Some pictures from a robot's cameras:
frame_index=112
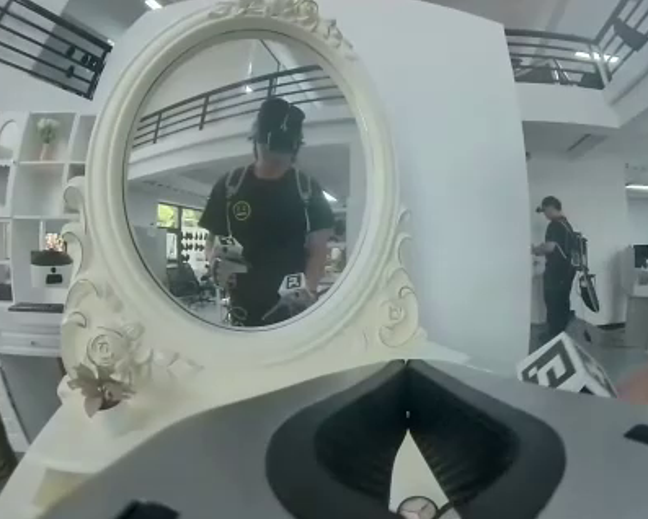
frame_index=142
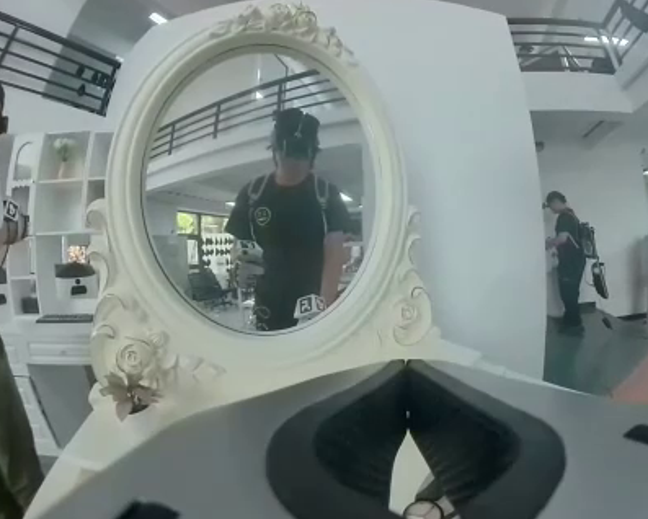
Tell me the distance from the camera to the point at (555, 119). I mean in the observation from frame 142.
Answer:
Approximately 1515 mm.
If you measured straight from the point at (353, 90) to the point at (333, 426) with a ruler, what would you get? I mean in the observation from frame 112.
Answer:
Approximately 583 mm.
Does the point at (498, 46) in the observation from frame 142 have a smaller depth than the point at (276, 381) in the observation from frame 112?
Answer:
No.
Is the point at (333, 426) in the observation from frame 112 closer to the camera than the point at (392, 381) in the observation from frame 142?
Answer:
Yes.
